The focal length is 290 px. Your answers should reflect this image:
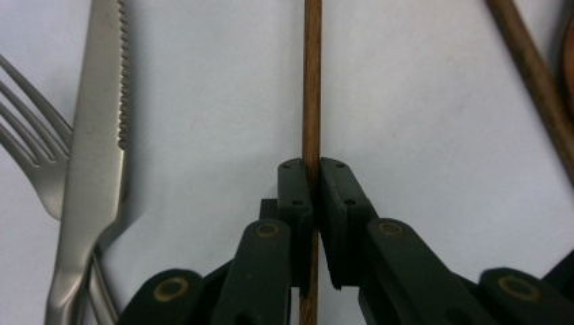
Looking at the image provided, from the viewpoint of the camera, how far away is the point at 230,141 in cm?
11.3

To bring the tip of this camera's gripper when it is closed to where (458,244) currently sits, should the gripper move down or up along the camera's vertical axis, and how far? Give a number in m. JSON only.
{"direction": "down", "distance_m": 0.027}

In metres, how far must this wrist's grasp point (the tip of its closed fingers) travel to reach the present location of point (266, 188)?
0.02

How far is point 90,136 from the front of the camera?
0.10m

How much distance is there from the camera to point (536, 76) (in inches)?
4.57

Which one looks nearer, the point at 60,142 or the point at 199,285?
the point at 199,285

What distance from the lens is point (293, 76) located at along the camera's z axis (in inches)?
4.47

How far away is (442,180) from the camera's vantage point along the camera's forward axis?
11.9cm

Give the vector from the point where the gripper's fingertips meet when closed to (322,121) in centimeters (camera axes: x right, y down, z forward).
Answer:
(0.5, -2.4, 0.2)

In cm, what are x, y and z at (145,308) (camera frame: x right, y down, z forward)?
(-2.4, 2.4, 4.9)

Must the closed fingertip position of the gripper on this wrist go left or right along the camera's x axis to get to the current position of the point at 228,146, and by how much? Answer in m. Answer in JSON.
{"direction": "left", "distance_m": 0.032}

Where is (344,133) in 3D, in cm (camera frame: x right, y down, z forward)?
(2.3, -1.2, 11.6)

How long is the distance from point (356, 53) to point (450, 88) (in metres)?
0.04

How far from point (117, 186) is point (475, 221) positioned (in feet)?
0.46

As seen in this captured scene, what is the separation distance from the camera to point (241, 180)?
0.376 ft

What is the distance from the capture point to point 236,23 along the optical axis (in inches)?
4.37

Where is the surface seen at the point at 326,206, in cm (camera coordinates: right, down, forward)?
(1.2, 1.3, 8.5)

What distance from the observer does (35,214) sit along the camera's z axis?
4.35 inches

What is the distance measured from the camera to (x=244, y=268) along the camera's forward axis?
55mm

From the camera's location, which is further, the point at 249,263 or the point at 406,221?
the point at 406,221

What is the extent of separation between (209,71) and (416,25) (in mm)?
83

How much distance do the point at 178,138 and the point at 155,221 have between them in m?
0.03

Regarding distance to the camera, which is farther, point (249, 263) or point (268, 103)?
point (268, 103)

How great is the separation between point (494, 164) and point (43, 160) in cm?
17.4

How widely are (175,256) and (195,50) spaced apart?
0.261 feet
